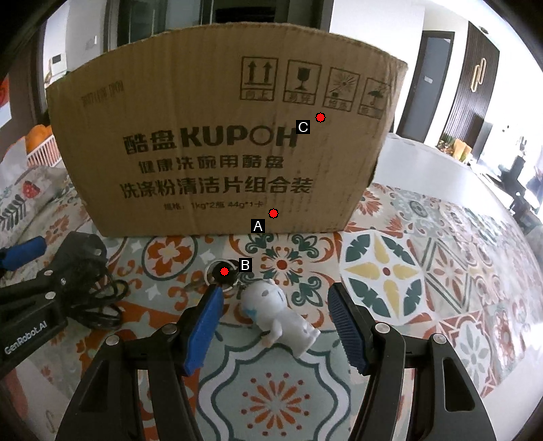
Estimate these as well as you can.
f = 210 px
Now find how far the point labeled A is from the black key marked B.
That's roughly 56 mm.
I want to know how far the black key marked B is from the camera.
145 mm.
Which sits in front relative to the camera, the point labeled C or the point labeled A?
The point labeled C, I think.
